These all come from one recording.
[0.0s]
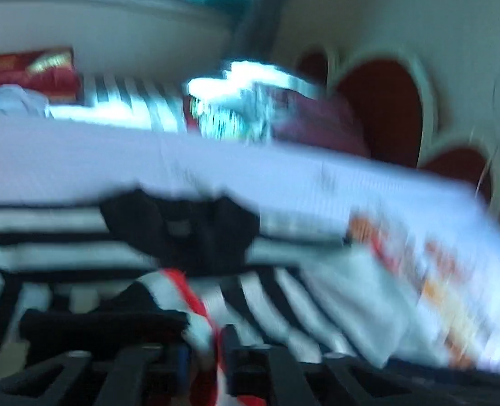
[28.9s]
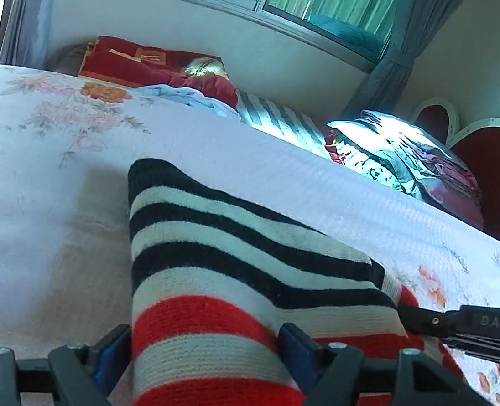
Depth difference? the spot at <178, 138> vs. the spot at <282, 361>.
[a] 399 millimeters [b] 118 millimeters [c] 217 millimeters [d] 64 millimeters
[c] 217 millimeters
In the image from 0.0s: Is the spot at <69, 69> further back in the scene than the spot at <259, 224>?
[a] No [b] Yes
[b] Yes
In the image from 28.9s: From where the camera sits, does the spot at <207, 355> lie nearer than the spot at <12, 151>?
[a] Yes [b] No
[a] Yes
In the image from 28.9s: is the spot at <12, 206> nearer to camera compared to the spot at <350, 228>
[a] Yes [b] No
[a] Yes
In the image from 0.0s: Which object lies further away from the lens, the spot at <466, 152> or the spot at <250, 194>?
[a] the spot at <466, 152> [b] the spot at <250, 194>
[a] the spot at <466, 152>
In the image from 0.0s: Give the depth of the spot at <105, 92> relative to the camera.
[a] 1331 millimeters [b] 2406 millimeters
[a] 1331 millimeters
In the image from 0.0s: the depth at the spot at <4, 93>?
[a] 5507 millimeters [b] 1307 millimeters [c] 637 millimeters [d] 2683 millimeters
[c] 637 millimeters
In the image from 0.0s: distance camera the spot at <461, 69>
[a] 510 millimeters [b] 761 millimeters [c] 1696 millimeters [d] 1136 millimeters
[d] 1136 millimeters
